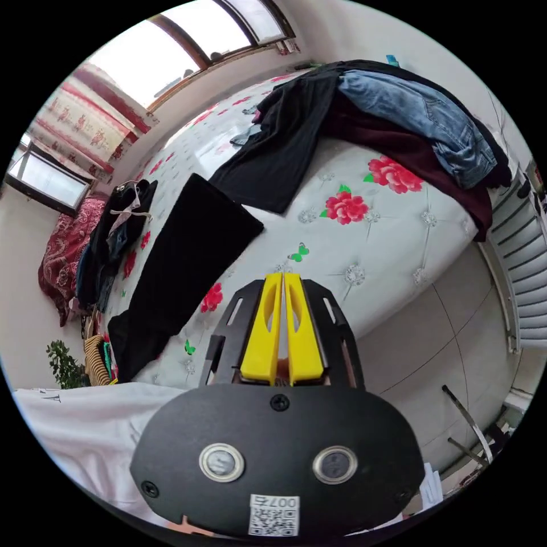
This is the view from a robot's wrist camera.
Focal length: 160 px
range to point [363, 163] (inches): 12.1
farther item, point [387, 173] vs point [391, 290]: point [387, 173]
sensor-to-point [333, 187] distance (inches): 12.6
